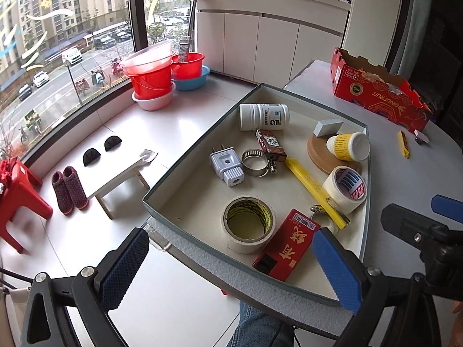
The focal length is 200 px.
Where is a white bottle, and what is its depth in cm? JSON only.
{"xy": [255, 116], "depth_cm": 25.2}
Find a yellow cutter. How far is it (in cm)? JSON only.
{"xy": [296, 168], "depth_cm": 22.1}
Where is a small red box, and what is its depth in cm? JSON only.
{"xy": [372, 97], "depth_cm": 35.3}
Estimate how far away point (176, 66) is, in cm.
125.4
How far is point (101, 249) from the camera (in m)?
0.646
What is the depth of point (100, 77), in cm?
104.1
